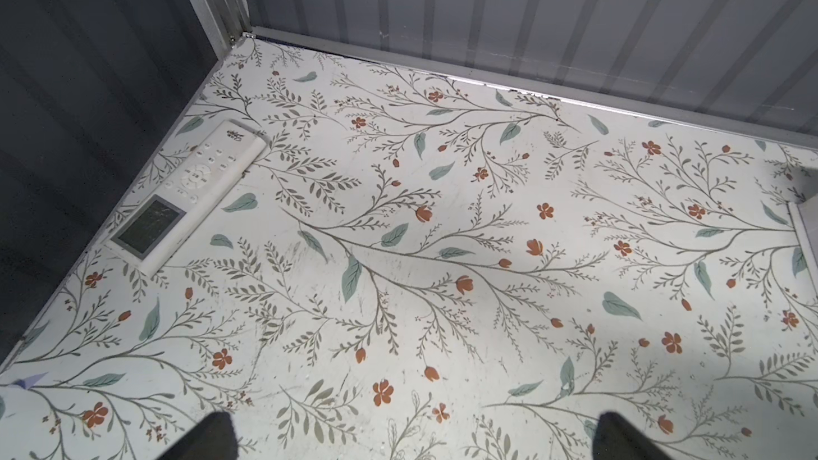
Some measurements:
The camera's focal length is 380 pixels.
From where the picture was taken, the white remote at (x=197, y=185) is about 14in away.
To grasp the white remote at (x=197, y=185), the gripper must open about 2in.
